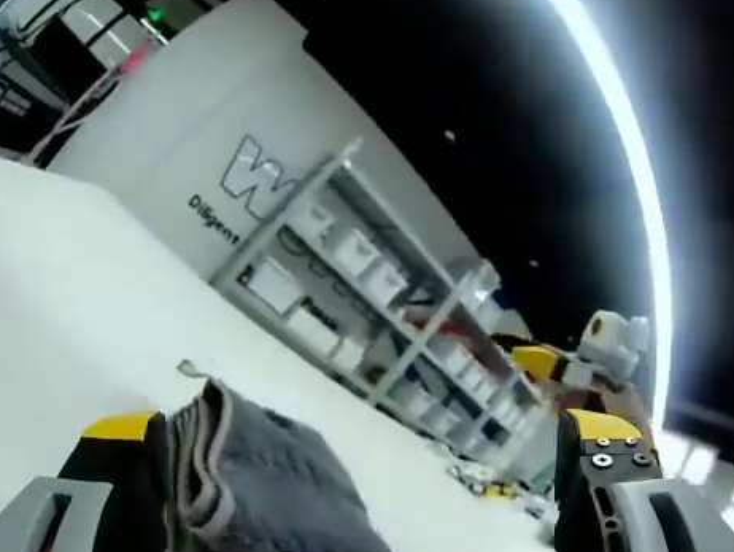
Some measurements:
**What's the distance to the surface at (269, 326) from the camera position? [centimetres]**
Roughly 269 cm

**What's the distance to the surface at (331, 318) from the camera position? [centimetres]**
Roughly 301 cm

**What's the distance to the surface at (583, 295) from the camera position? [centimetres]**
Roughly 317 cm

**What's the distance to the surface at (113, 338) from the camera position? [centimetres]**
Roughly 27 cm

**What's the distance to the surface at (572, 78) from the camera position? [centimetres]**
Roughly 156 cm

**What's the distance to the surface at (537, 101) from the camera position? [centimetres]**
Roughly 189 cm

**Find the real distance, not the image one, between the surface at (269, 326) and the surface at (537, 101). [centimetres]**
Roughly 269 cm

